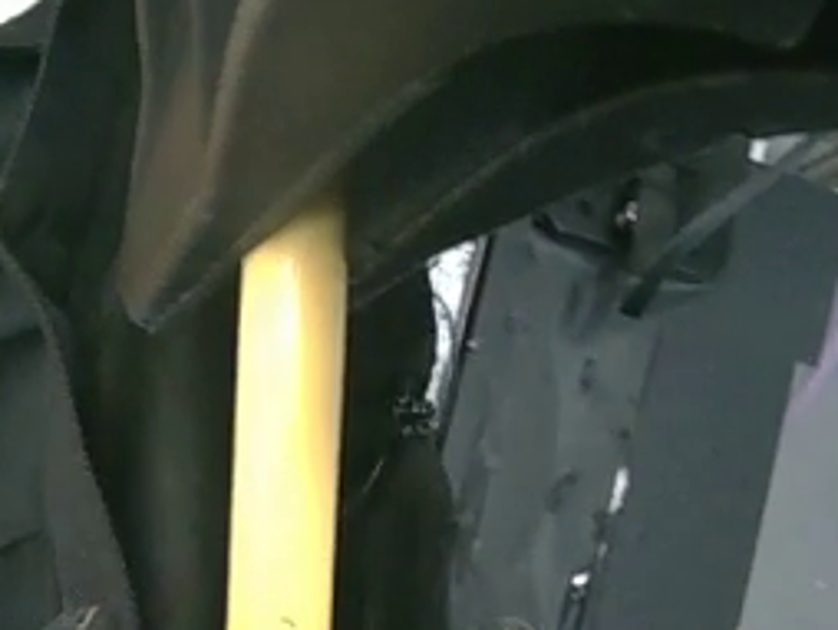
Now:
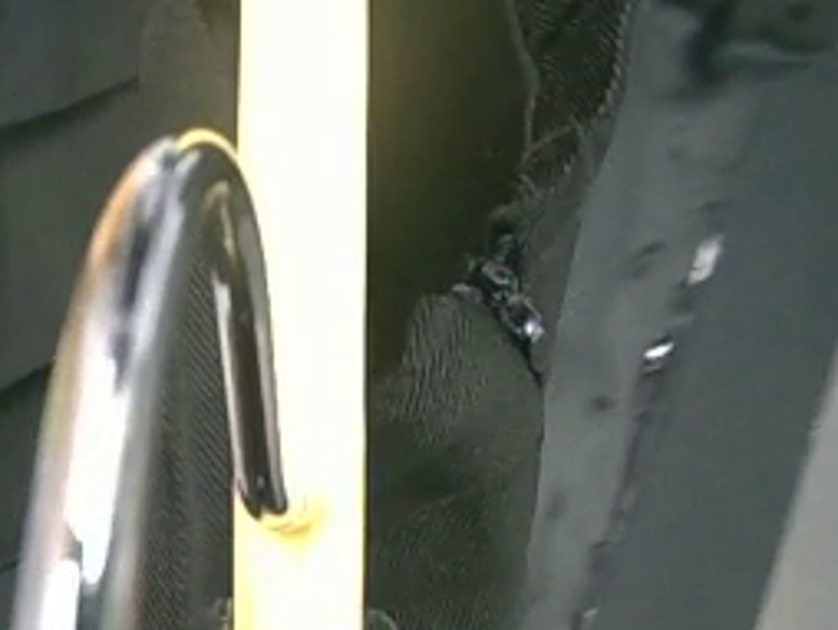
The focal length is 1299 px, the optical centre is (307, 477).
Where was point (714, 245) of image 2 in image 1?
[628, 468]
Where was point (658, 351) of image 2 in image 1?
[581, 574]
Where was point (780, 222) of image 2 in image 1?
[688, 439]
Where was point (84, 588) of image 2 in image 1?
moved
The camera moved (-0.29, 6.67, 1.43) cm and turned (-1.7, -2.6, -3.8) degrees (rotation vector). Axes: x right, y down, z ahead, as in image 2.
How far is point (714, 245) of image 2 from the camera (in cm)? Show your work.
Same point in image 1: (628, 468)
Lens distortion: small
With the camera's turn undone = (628, 468) rotated by (1.7, 2.6, 3.8) degrees = (693, 453)
Parallax in y = 453 − 245 = 208 px
Pixels from centre = 453 − 477 = -24 px
Depth = (focal length × move down − pixels from centre × move ahead) / parallax = (1299 × 6.67 − (-24) × 1.43) / 208 = (8664.33 − (-34.32)) / 208 = 8698.65 / 208 = 41.8 cm
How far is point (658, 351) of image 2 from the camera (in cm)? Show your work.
Same point in image 1: (581, 574)
Lens distortion: small
With the camera's turn undone = (581, 574) rotated by (1.7, 2.6, 3.8) degrees = (637, 556)
Parallax in y = 556 − 351 = 205 px
Pixels from centre = 556 − 477 = 79 px
Depth = (focal length × move down − pixels from centre × move ahead) / parallax = (1299 × 6.67 − 79 × 1.43) / 205 = (8664.33 − 112.97) / 205 = 8551.36 / 205 = 41.7 cm
